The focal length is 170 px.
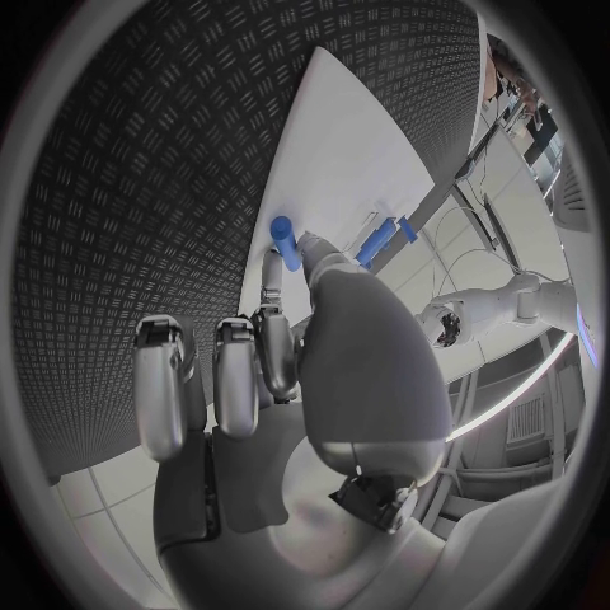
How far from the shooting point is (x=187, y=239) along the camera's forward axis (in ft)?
0.241

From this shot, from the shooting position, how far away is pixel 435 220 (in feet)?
4.241

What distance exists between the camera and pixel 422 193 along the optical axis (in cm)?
25.3

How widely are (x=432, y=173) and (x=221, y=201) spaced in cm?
35.1

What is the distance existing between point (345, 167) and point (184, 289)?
0.122m

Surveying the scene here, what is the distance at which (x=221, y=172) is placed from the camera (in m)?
0.060

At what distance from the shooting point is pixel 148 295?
7.7cm

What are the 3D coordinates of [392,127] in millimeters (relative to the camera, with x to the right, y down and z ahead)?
(64, -98, 85)

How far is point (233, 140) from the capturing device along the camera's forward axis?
0.052 meters

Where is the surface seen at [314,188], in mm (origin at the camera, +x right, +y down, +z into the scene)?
(9, -57, 97)

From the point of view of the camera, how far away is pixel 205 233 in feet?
0.258

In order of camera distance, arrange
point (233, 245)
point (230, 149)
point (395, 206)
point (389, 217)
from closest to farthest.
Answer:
point (230, 149) < point (233, 245) < point (389, 217) < point (395, 206)

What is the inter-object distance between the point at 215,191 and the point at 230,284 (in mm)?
72

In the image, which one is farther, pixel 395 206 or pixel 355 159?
pixel 395 206

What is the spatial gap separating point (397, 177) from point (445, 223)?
5.811 feet

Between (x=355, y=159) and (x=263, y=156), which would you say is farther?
(x=355, y=159)

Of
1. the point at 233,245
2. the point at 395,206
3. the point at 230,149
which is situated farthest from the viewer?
the point at 395,206

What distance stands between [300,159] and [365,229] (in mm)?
120

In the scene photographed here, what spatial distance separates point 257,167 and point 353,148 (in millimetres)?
61

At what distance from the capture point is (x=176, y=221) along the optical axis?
2.43 inches

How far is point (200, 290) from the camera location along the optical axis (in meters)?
0.109

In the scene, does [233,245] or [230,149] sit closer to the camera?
[230,149]

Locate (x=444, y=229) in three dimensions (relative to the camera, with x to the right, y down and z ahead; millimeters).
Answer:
(1410, -589, 1269)
